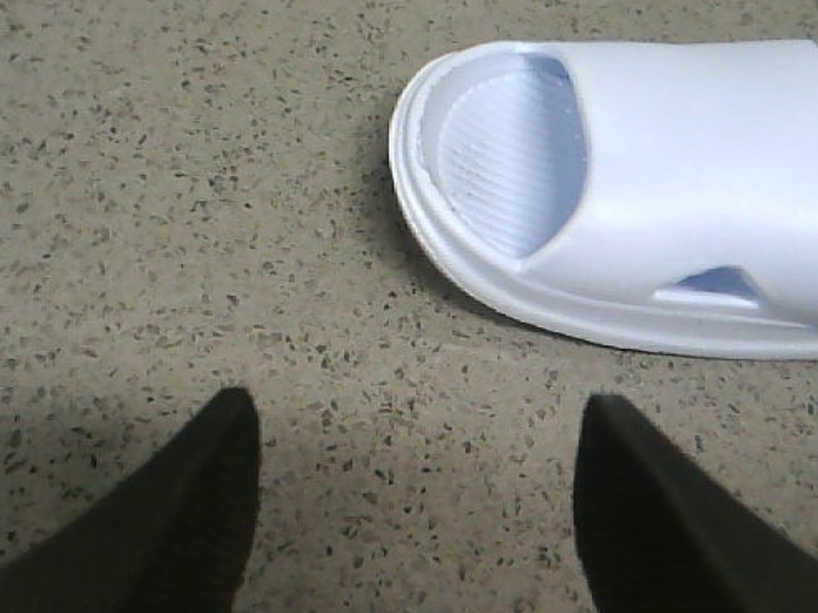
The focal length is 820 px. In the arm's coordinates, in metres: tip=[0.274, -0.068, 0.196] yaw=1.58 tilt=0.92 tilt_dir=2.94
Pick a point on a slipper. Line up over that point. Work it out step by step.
Slipper: at (655, 198)
Spot straight below the gripper: (310, 542)
Offset right in the image ~ 0.074 m
Offset up in the image ~ 0.082 m
Image right, in the arm's axes = (cos(yaw), sin(yaw)) = (cos(1.58), sin(1.58)) = (-0.009, 1.000)
Image up, in the arm's axes = (-sin(yaw), cos(yaw)) = (-1.000, -0.009)
Move = offset right * image right + offset up * image up = 0.074 * (-0.009, 1.000) + 0.082 * (-1.000, -0.009) = (-0.083, 0.073) m
Goal = tip + move = (0.274, -0.068) + (-0.083, 0.073) = (0.191, 0.005) m
Distance to move = sqrt((-0.083)**2 + 0.073**2) = 0.111 m
Lined up already (within 0.02 m)? 0.111 >= 0.02, so no
